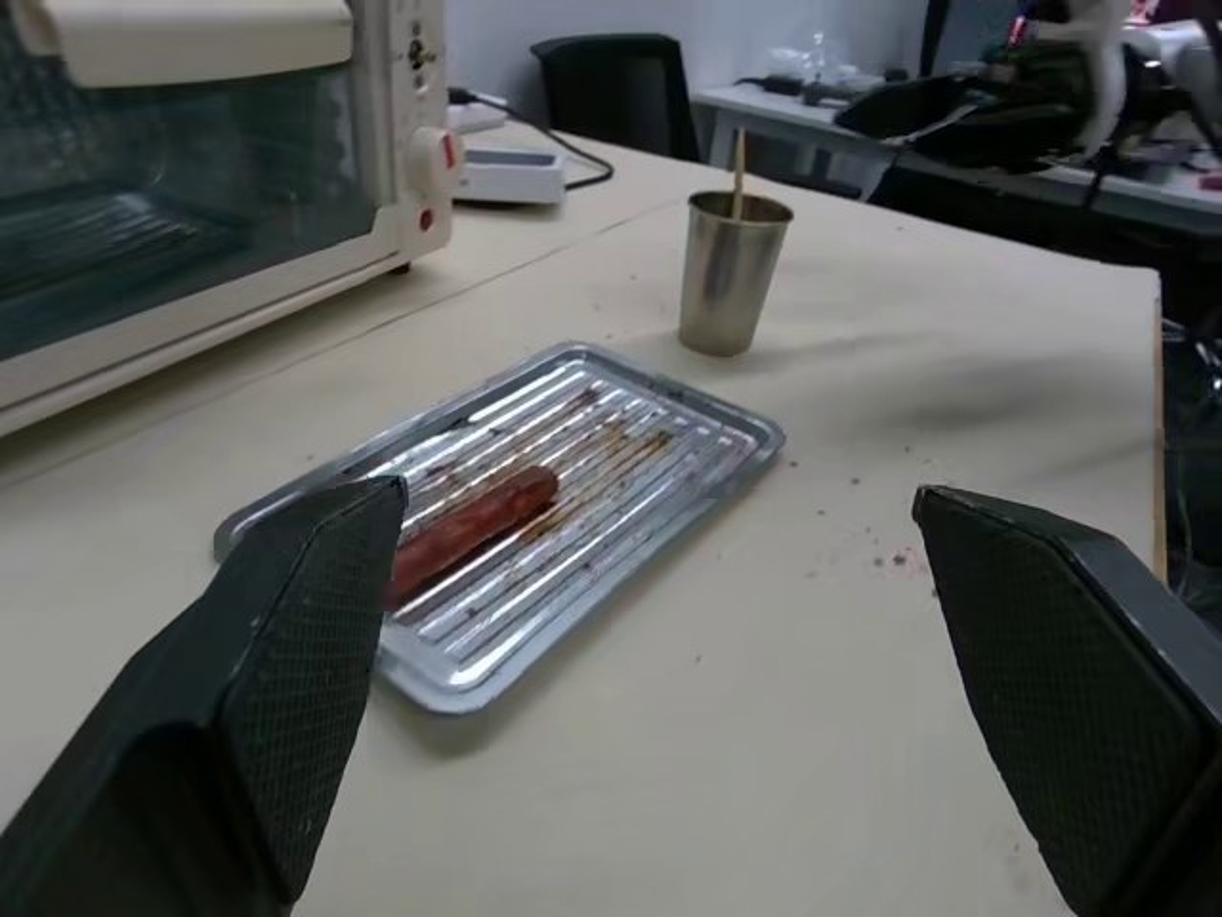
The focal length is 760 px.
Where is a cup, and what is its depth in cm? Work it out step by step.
Location: (732, 253)
Endpoints: (684, 268), (771, 281)
Span in pixels = √((771 - 684)² + (281 - 268)²) = 88 px
Physical span ≈ 5.1 cm
Depth = focal length · physical span / span in pixels = 760 · 5.1 / 88 = 44.0 cm
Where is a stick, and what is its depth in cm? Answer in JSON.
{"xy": [736, 214], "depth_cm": 44.4}
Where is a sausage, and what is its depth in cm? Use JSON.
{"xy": [443, 543], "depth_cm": 27.5}
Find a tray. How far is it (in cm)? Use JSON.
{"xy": [646, 453], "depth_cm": 34.6}
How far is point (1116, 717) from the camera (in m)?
0.065
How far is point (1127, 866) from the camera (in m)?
0.064
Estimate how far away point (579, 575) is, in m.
0.270
